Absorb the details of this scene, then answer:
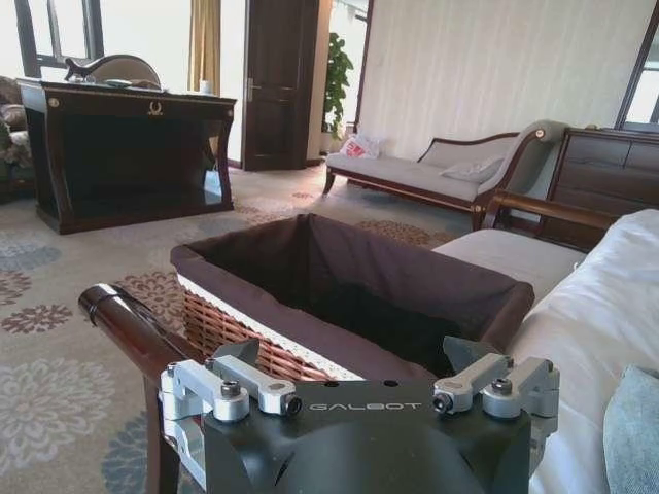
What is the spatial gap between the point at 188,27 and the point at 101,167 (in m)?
2.432

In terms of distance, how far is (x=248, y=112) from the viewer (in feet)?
13.948

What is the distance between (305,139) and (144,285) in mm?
3368

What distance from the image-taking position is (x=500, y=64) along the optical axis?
3295mm

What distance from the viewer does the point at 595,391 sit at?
15.05 inches

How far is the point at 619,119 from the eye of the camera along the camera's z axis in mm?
2851

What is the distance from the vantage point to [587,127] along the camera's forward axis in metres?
2.742

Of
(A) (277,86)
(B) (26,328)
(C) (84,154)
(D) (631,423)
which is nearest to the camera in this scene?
(D) (631,423)

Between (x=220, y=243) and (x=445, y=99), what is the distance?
11.548ft

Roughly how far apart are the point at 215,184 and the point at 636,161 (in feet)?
9.444

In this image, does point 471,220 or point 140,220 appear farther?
point 471,220

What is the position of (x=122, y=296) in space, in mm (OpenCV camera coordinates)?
(-284, 62, 550)

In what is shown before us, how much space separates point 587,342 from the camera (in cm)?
47.5

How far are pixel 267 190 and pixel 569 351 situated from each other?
134.23 inches

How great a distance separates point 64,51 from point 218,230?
2.653 metres

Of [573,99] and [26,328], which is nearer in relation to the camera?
[26,328]

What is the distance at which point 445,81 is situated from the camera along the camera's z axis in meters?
3.603

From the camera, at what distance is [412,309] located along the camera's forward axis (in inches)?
26.79

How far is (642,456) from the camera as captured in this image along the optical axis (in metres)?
0.270

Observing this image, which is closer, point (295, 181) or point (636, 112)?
point (636, 112)

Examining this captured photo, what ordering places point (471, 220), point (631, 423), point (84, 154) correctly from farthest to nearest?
1. point (471, 220)
2. point (84, 154)
3. point (631, 423)

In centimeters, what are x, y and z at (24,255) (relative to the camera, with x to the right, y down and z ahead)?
(-147.3, 2.0, 193.4)

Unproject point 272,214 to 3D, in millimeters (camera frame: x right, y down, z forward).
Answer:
(-432, -276, 3012)
